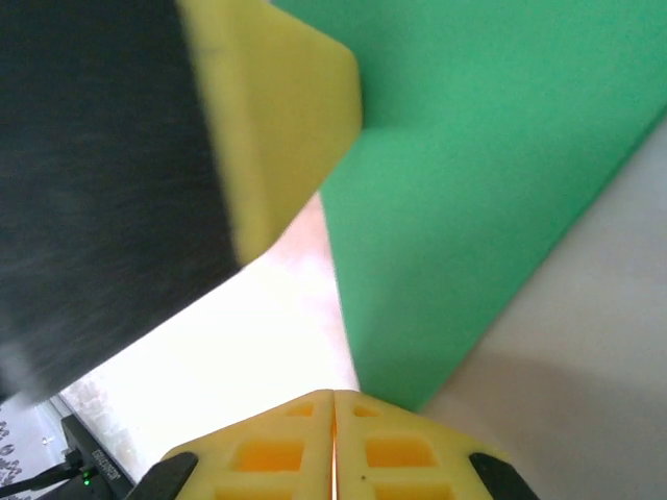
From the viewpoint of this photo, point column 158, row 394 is 20.8 cm away.
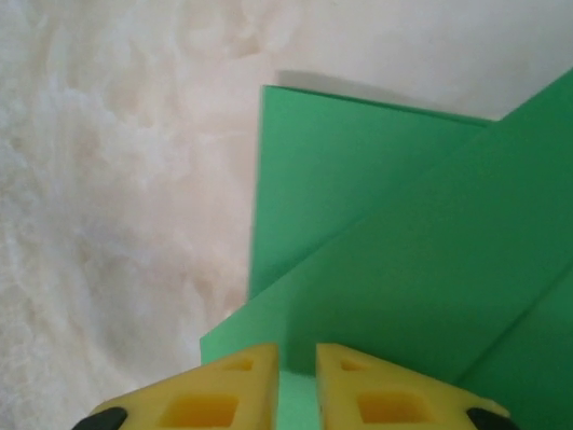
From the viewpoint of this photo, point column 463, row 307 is 7.5 cm away.
